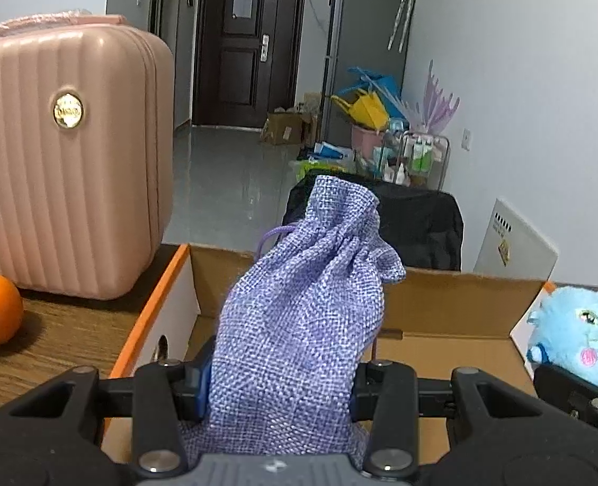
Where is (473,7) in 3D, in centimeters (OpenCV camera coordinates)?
(82.4, -109.0, 147.2)

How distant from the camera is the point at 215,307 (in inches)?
12.94

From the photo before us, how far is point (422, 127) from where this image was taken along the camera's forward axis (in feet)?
6.856

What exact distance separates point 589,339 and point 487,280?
175mm

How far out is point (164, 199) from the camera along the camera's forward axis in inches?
14.71

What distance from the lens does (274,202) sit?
2680mm

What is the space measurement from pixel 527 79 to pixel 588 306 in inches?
51.41

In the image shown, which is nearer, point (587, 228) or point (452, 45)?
point (587, 228)

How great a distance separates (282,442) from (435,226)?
1.045 m

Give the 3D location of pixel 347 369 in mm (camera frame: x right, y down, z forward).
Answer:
(14, 36, 108)

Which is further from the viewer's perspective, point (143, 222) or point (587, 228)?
point (587, 228)

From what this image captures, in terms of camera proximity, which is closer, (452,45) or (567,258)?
(567,258)

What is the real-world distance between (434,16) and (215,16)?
112.58 inches

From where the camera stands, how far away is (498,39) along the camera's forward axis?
1295 millimetres

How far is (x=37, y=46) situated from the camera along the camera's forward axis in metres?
0.210

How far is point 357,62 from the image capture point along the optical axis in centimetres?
257.6

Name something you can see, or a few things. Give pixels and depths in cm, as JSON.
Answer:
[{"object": "brown counter", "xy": [30, 371], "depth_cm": 24.0}, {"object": "purple cloth bag", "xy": [298, 318], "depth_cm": 12.1}, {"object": "open cardboard box", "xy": [449, 302], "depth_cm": 32.6}]

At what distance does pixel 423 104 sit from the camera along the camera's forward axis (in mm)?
2177
